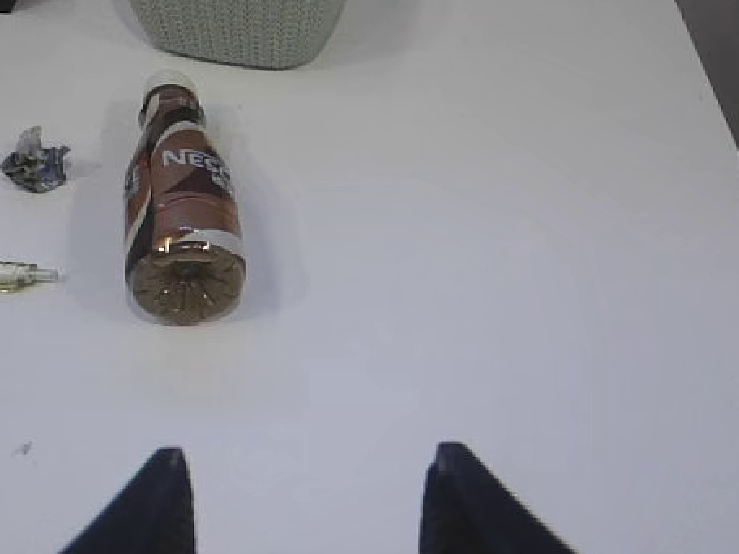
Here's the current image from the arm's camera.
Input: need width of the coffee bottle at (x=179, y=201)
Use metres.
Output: 0.054 m
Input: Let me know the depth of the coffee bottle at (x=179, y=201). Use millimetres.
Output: 377 mm
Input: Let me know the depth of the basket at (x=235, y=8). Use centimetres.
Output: 49.6 cm
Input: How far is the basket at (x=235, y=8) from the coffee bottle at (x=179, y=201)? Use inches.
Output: 7.1 in
